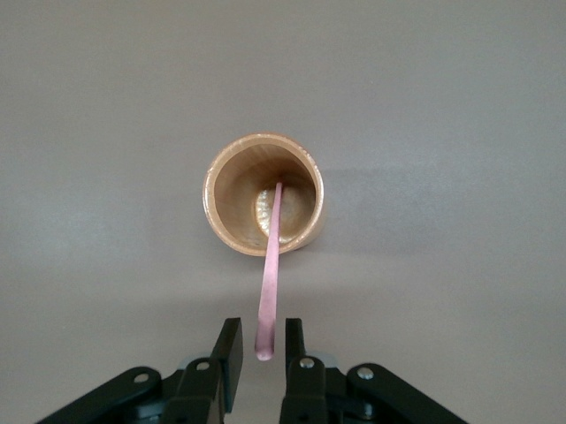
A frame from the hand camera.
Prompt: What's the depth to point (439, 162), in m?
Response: approximately 0.325 metres

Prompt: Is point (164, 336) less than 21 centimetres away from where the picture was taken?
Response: nope

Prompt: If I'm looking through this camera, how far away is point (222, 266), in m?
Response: approximately 0.351 metres

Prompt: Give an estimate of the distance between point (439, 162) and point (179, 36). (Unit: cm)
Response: approximately 30.7 centimetres

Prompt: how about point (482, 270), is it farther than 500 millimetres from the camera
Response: nope

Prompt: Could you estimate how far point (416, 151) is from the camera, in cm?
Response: approximately 32.9 centimetres

